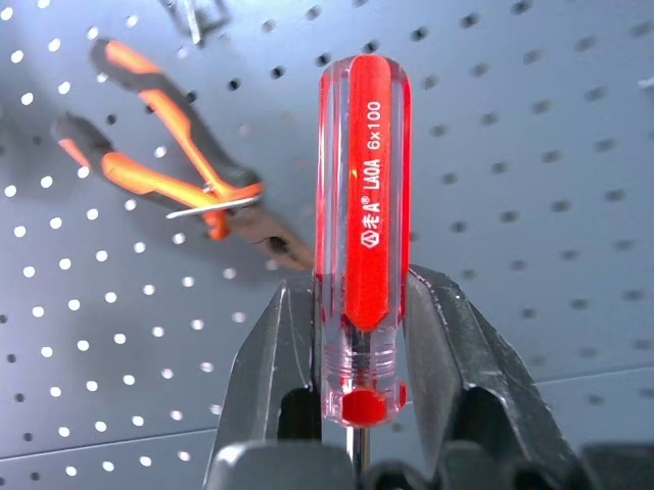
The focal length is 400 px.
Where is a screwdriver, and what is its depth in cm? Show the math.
Position in the image: (364, 125)
Endpoints: (315, 263), (407, 265)
Size in pixels = √((407 − 315)² + (265 − 263)²) = 92 px
Actual size ≈ 2.3 cm
Depth = focal length × actual size / size in pixels = 400 × 2.3 / 92 = 10.0 cm
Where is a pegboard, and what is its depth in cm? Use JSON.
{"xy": [128, 310], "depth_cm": 22.1}
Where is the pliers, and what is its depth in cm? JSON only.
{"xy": [232, 191], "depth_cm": 17.6}
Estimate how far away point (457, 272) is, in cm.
20.2
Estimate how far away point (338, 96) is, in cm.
10.3
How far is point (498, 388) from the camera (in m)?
0.064
